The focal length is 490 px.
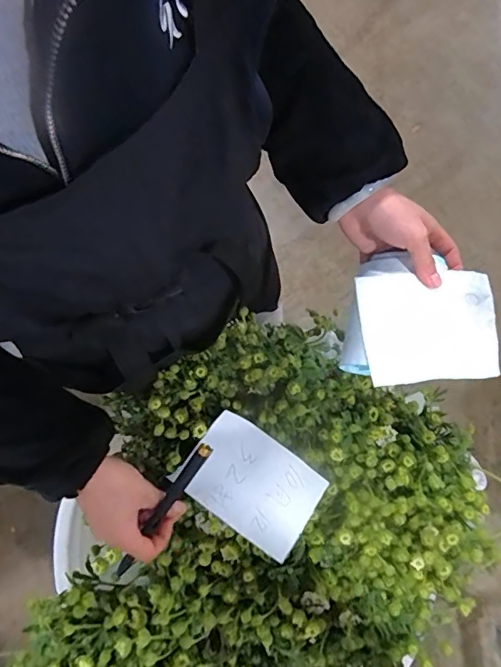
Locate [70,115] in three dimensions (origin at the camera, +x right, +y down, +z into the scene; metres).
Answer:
(-0.079, -0.096, 0.216)

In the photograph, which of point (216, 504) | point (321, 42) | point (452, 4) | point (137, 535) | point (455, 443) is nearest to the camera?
point (321, 42)

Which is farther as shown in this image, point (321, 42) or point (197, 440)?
point (197, 440)

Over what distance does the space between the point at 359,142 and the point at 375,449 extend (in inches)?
13.13

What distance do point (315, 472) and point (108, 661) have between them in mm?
305

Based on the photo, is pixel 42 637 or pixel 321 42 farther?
pixel 42 637

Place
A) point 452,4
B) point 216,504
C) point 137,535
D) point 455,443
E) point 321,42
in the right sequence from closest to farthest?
point 321,42 < point 137,535 < point 216,504 < point 455,443 < point 452,4

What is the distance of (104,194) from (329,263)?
1.223 m

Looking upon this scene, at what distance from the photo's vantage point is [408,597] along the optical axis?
1.728ft

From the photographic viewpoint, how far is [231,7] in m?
0.233

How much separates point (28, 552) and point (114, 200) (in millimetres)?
1333

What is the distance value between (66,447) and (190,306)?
16.6 centimetres

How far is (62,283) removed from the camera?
0.305 m

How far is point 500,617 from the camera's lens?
1265mm

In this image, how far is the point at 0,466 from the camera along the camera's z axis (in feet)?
1.332

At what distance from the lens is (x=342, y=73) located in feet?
1.339

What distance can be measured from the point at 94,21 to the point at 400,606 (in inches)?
22.63

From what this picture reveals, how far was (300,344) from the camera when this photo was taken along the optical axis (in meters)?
0.585

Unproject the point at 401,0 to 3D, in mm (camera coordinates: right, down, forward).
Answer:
(493, -1085, 1597)

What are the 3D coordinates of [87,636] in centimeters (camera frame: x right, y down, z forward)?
(-18.3, 34.0, 55.0)

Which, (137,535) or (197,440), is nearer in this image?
(137,535)

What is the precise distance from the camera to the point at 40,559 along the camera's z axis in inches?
50.98

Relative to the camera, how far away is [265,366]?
56.4 cm
